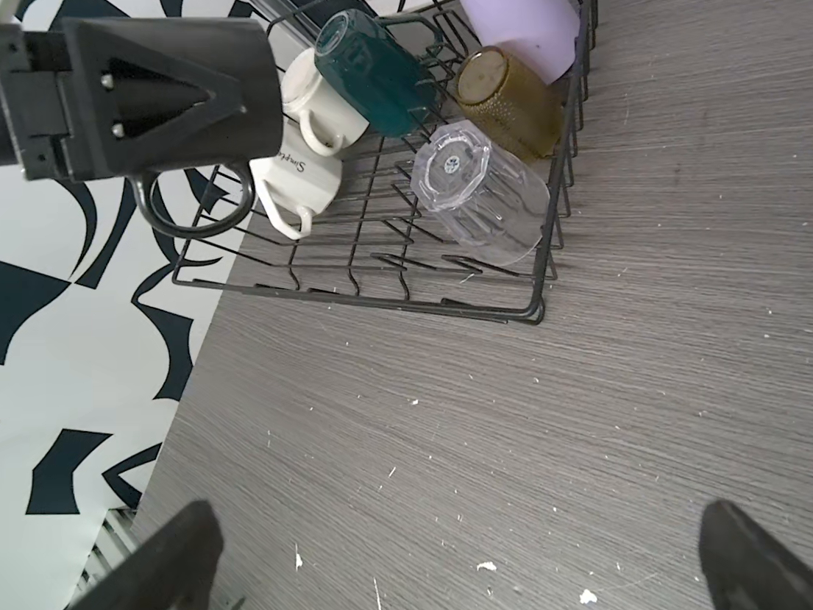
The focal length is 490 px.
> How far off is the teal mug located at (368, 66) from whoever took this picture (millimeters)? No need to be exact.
467
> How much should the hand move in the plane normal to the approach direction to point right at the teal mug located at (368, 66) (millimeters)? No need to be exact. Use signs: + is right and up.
(-102, 17)
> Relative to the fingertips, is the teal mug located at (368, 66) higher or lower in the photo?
higher
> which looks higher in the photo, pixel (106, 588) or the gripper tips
the gripper tips
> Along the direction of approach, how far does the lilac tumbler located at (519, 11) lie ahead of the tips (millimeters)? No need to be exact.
367
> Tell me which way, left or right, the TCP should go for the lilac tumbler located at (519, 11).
right
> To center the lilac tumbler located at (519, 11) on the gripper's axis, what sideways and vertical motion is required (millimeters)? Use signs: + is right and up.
(34, 65)
